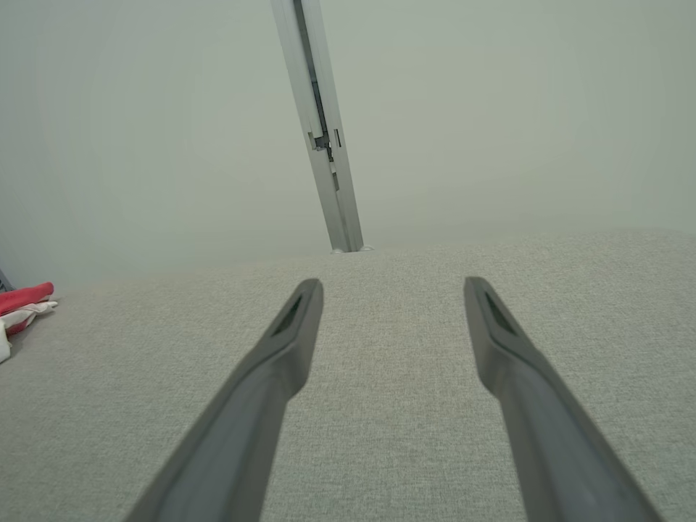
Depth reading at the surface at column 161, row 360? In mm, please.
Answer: around 351 mm
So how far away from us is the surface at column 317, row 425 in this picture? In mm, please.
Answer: around 252 mm
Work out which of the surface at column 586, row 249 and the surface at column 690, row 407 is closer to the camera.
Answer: the surface at column 690, row 407
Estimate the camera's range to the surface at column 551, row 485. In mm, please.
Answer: around 55 mm
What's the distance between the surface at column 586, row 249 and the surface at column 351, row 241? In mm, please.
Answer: around 504 mm
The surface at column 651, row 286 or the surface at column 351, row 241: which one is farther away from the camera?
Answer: the surface at column 351, row 241
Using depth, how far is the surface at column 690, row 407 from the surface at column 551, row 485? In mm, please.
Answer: around 246 mm
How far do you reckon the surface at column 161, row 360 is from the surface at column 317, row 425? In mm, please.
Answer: around 185 mm
